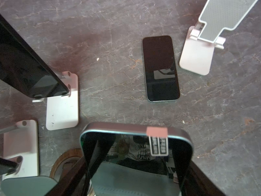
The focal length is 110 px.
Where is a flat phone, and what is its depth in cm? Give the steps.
Pixel: (161, 68)
Opposite edges: (158, 36), (164, 101)
Size in the image = sqrt((164 - 158)^2 + (101 - 36)^2) = 65 px
Actual size: about 14.5 cm
Distance from the camera = focal length * actual size / size in the image = 110 * 14.5 / 65 = 24.5 cm
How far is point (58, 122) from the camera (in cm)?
22.5
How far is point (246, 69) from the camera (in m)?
0.247
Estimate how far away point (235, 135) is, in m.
0.217
